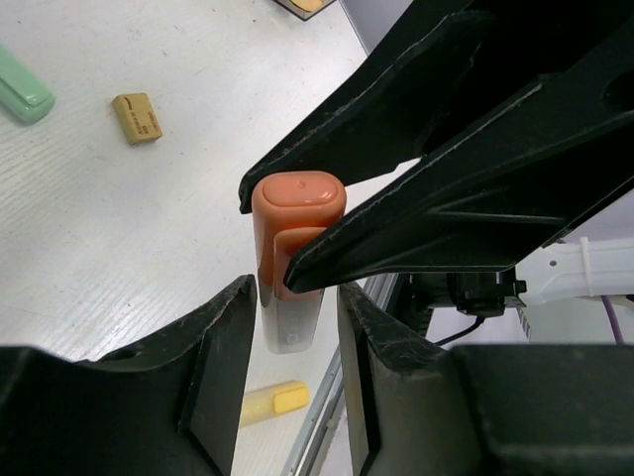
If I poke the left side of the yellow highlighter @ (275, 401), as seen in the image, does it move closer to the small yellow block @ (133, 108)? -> No
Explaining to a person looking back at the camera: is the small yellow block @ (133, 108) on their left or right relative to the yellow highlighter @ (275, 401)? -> Right
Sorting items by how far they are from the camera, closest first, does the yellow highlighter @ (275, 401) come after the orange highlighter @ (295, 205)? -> Yes
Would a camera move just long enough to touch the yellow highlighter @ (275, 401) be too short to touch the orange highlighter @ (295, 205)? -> No
